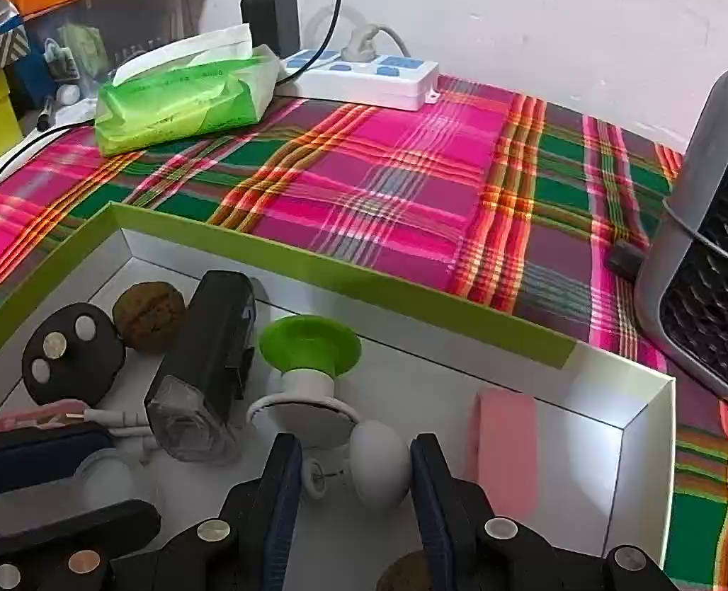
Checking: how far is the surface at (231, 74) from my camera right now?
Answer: ~27.0 centimeters
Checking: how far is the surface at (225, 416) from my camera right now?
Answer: ~11.3 centimeters
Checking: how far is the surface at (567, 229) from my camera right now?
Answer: ~22.1 centimeters
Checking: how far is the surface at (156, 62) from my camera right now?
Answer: ~26.7 centimeters
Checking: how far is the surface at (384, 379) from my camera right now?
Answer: ~15.2 centimeters
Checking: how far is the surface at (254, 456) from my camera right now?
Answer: ~13.2 centimeters
